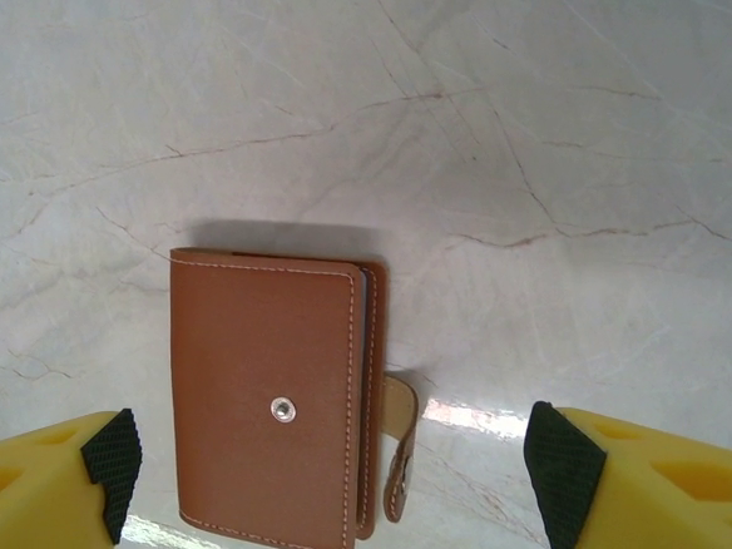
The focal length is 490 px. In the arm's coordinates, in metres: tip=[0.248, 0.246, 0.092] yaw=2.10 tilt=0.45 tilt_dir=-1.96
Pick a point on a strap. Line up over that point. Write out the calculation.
Strap: at (399, 407)
Where the gripper would land: (397, 325)
Error right in the picture ≈ 0.000 m
Error up in the picture ≈ -0.029 m
Picture right, in the arm's axes = (cos(yaw), sin(yaw)) = (cos(2.10), sin(2.10)) = (-0.505, 0.863)
Picture up, in the arm's axes = (-sin(yaw), cos(yaw)) = (-0.863, -0.505)
Move = error right · picture right + error up · picture up = 0.000 · (-0.505, 0.863) + (-0.029) · (-0.863, -0.505) = (0.025, 0.015) m
Goal = tip + move = (0.248, 0.246) + (0.025, 0.015) = (0.273, 0.261) m
Distance to move = √(0.025² + 0.015²) = 0.029 m
Already lined up (within 0.02 m)? 0.029 ≥ 0.02, so no
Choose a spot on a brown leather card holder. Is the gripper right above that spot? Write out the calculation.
Brown leather card holder: at (285, 399)
Where the gripper would land: (397, 325)
Error right in the picture ≈ -0.037 m
Error up in the picture ≈ -0.024 m
Picture right, in the arm's axes = (cos(yaw), sin(yaw)) = (cos(2.10), sin(2.10)) = (-0.505, 0.863)
Picture up, in the arm's axes = (-sin(yaw), cos(yaw)) = (-0.863, -0.505)
Move = error right · picture right + error up · picture up = -0.037 · (-0.505, 0.863) + (-0.024) · (-0.863, -0.505) = (0.039, -0.020) m
Goal = tip + move = (0.248, 0.246) + (0.039, -0.020) = (0.287, 0.226) m
Distance to move = √(0.039² + (-0.020)²) = 0.044 m
Lined up (within 0.02 m)? 0.044 ≥ 0.02, so no
